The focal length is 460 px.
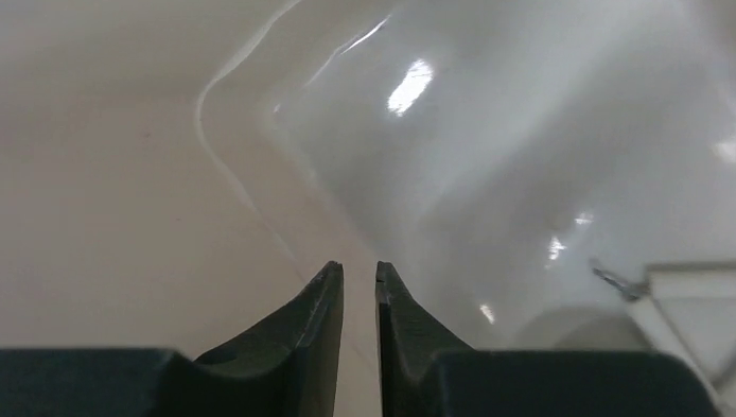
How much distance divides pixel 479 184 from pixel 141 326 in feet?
0.72

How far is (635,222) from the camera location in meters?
0.18

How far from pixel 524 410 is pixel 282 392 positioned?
0.04m

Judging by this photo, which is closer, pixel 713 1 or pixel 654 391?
pixel 654 391

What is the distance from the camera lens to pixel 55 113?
0.854ft

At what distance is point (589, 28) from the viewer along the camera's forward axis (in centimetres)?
17.2

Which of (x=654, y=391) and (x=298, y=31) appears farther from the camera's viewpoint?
(x=298, y=31)

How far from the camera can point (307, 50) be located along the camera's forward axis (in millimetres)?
209

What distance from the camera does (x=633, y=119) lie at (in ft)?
0.57

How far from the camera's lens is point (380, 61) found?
7.85 inches

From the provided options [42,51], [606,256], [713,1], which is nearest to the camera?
[713,1]

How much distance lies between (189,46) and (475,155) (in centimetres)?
14.9

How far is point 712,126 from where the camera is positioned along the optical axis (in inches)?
6.59

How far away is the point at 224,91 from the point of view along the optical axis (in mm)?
226

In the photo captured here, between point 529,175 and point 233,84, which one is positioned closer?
point 529,175

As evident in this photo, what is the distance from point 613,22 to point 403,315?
0.14 metres

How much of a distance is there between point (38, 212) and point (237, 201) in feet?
0.46

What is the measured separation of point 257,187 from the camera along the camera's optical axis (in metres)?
0.23

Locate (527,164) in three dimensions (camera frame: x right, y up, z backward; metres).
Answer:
(0.067, 0.018, -0.191)

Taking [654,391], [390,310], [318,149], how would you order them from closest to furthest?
[654,391] < [390,310] < [318,149]

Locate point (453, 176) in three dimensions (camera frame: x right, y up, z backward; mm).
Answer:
(38, 14, -202)

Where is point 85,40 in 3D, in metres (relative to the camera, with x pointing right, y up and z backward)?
(-0.149, 0.089, -0.243)

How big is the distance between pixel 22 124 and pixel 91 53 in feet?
0.23
